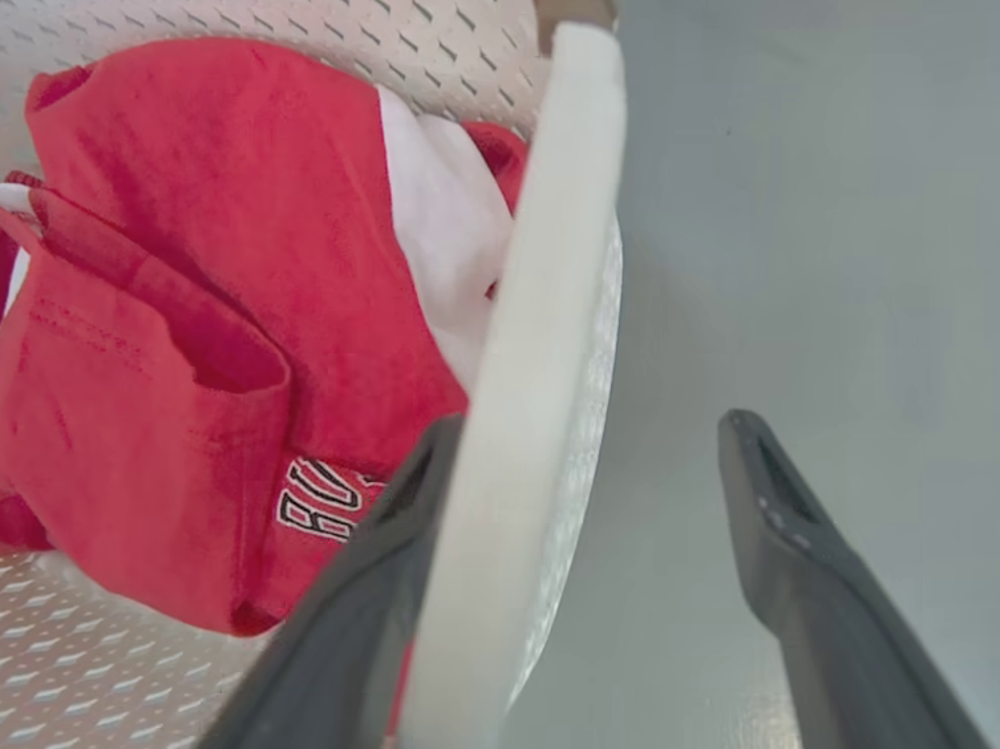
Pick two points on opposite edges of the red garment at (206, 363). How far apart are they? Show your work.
Actual size ≈ 16.0 cm
Endpoints: (129, 595), (308, 60)
Size in pixels = √((308 − 129)² + (595 − 60)²) = 564 px
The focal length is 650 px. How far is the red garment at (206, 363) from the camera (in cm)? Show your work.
Depth = focal length × actual size / size in pixels = 650 × 16.0 / 564 = 18.4 cm
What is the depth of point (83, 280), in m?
0.175
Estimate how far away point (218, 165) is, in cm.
18.0
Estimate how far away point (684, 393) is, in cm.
23.0
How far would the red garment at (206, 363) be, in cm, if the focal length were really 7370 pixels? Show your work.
Depth = focal length × actual size / size in pixels = 7370 × 16.0 / 564 = 209.1 cm
